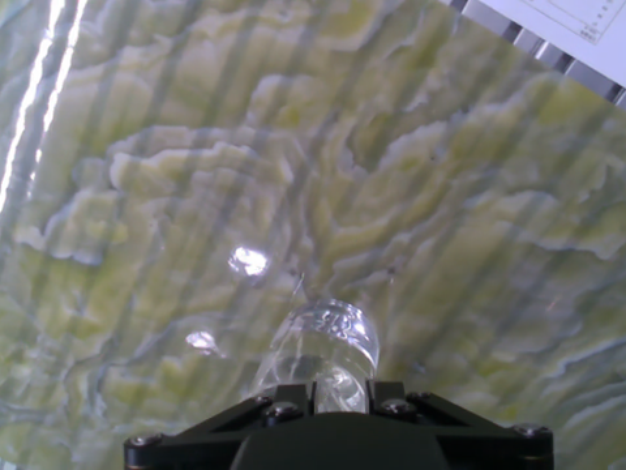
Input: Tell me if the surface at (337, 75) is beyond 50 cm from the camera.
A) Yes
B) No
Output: B) No
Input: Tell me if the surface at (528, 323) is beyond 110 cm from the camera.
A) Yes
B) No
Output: B) No
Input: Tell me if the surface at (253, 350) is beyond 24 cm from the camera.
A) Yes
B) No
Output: A) Yes
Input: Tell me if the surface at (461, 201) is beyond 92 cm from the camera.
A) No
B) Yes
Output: A) No
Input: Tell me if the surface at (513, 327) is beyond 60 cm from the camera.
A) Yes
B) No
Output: B) No
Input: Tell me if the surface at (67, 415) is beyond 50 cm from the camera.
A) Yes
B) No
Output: A) Yes
